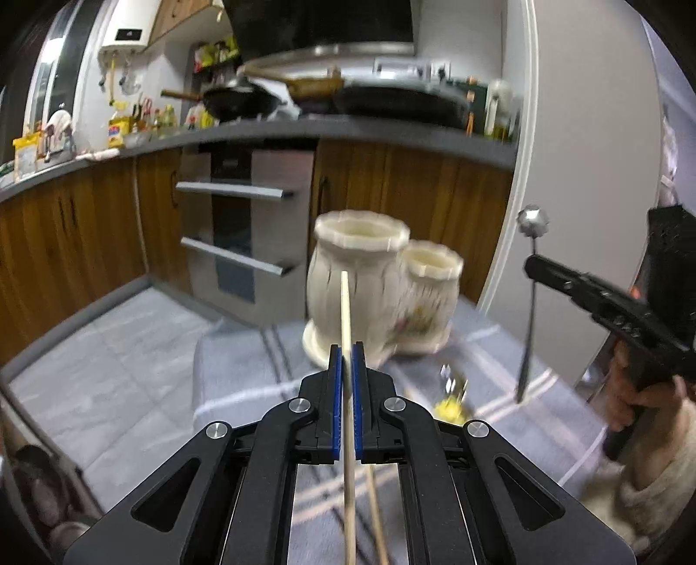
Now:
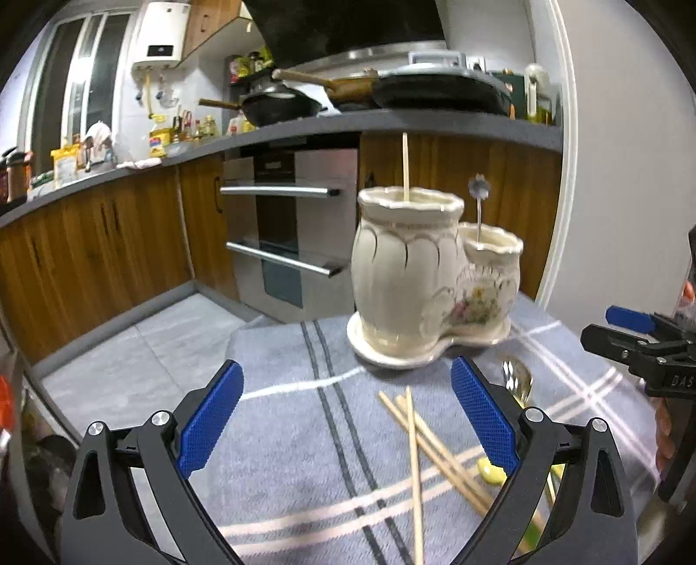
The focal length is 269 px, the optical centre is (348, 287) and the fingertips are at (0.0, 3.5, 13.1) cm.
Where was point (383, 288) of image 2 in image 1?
[334, 309]
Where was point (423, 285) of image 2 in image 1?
[369, 307]
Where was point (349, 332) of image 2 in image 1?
[304, 341]
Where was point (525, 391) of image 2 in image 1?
[460, 392]
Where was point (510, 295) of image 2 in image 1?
[449, 308]
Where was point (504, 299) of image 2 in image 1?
[442, 314]
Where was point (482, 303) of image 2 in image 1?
[421, 319]
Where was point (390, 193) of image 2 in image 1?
[342, 223]
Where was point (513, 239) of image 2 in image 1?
[454, 261]
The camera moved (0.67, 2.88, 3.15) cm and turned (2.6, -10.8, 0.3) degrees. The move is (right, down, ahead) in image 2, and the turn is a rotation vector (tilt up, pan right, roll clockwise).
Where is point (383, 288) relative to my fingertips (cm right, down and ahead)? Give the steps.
Match in image 1: (334, 309)
Lens distortion: small
With the camera's turn undone = (334, 309) rotated by (-2.6, 10.8, -0.3) degrees = (385, 322)
Shift in y = 322 - 288 = 34 px
Pixels from centre = 322 - 287 = 35 px
Depth = (focal length * move down - pixels from centre * move ahead) / shift = (269 * 2.88 - 35 * 3.15) / 34 = (774.72 - 110.25) / 34 = 664.47 / 34 = 19.5 cm
Right of the camera = (x - centre x) * depth / focal length = (383 - 348) * 19.5 / 269 = 2.5 cm
Down from the camera = (y - centre y) * depth / focal length = (288 - 287) * 19.5 / 269 = 0.1 cm
From the fingertips = (right, down, depth) - fingertips = (2.5, 0.1, 19.5) - (0.0, 3.5, 13.1) = (2.5, -3.4, 6.4) cm
Is that point where the fingertips would close? no
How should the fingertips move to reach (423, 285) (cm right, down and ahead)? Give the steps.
Match in image 1: (369, 307)
Lens distortion: small
With the camera's turn undone = (369, 307) rotated by (-2.6, 10.8, -0.3) degrees = (422, 320)
Shift in y = 320 - 285 = 35 px
Pixels from centre = 320 - 287 = 33 px
Depth = (focal length * move down - pixels from centre * move ahead) / shift = (269 * 2.88 - 33 * 3.15) / 35 = (774.72 - 103.95) / 35 = 670.77 / 35 = 19.2 cm
Right of the camera ~ 5.5 cm
Down from the camera ~ -0.1 cm
From the fingertips = (right, down, depth) - fingertips = (5.5, -0.1, 19.2) - (0.0, 3.5, 13.1) = (5.5, -3.6, 6.1) cm
Is that point where the fingertips would close? no
